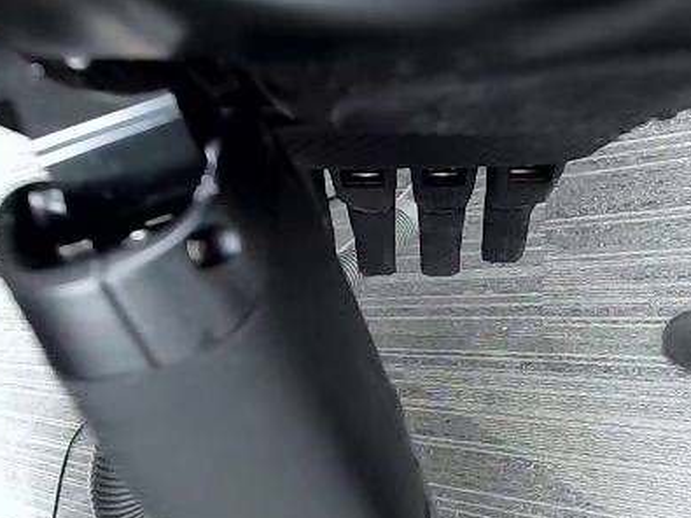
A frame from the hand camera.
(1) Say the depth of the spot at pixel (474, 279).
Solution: In this image, the depth of the spot at pixel (474, 279) is roughly 65.8 cm.
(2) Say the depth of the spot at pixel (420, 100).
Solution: In this image, the depth of the spot at pixel (420, 100) is roughly 5.8 cm.
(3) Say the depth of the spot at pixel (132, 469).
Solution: In this image, the depth of the spot at pixel (132, 469) is roughly 5.8 cm.
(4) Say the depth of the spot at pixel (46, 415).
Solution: In this image, the depth of the spot at pixel (46, 415) is roughly 112.6 cm.
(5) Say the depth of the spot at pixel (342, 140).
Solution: In this image, the depth of the spot at pixel (342, 140) is roughly 7.8 cm.
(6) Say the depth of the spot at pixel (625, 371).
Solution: In this image, the depth of the spot at pixel (625, 371) is roughly 53.7 cm.
